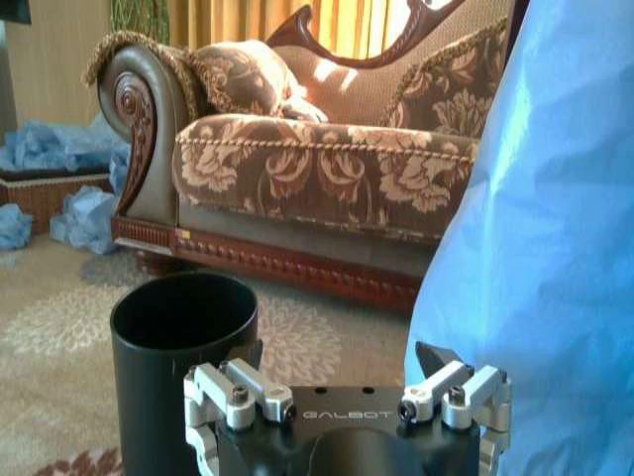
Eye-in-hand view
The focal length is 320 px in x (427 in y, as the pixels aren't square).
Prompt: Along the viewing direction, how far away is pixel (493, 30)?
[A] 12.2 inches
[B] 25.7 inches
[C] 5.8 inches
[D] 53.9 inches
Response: [D]

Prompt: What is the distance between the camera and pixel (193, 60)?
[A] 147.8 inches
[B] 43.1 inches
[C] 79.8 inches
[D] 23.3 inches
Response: [B]

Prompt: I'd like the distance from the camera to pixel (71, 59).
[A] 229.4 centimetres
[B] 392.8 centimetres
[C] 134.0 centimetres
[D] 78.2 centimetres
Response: [A]

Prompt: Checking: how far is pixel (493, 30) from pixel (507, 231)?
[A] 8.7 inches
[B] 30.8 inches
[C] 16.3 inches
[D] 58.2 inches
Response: [D]

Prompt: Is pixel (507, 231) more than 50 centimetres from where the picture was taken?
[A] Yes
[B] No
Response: [B]

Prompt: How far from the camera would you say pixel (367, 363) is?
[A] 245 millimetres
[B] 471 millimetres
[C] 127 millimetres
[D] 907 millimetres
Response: [D]

